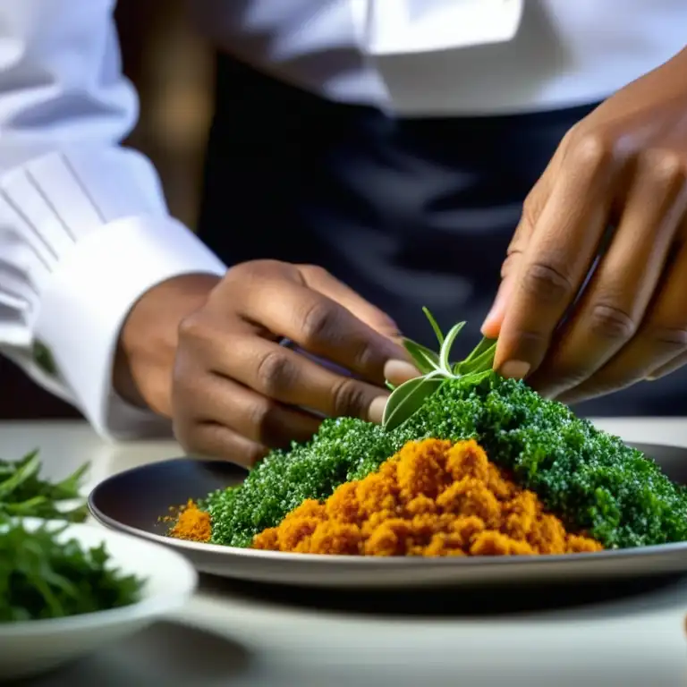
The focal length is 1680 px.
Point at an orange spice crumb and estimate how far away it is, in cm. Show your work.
Location: (428, 510)
Edge pixels: (255, 538), (598, 543)
Size in pixels = √((598 - 255)² + (543 - 538)²) = 343 px
Physical size ≈ 12.4 cm
Depth = focal length · physical size / size in pixels = 1680 · 12.4 / 343 = 60.7 cm
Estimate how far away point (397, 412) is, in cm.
70.7
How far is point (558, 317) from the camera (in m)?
0.696
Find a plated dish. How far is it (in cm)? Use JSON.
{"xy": [447, 489], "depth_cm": 60.6}
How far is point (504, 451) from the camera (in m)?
0.637
